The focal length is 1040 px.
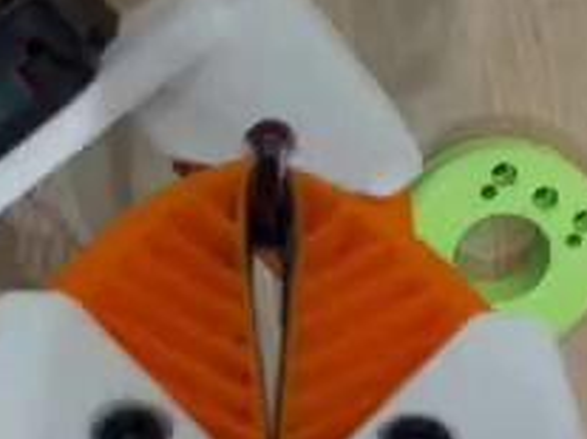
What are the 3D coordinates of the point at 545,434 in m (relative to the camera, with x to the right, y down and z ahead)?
(0.034, 0.029, 0.142)

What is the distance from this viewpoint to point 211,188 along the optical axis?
0.589ft

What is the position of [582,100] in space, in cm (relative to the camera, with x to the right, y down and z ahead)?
(11.1, -4.6, 40.1)

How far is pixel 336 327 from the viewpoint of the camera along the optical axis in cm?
16.7

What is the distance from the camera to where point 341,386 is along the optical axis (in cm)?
15.8

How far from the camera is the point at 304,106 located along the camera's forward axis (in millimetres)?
203

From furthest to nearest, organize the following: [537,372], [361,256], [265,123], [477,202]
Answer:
[477,202] > [265,123] > [361,256] > [537,372]

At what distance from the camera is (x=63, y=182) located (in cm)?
40.0

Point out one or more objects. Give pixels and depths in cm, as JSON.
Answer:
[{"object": "screw", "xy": [273, 145], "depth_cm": 20.1}]

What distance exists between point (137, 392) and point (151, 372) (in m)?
0.010

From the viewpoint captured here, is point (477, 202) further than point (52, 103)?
Yes

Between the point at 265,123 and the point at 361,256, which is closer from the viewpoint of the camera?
the point at 361,256

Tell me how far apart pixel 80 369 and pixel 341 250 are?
0.170 ft

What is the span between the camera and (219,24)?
0.624 feet

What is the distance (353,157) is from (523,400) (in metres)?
0.075

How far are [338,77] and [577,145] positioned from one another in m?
0.231

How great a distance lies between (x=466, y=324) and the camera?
0.164 metres

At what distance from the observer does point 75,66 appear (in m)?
0.184
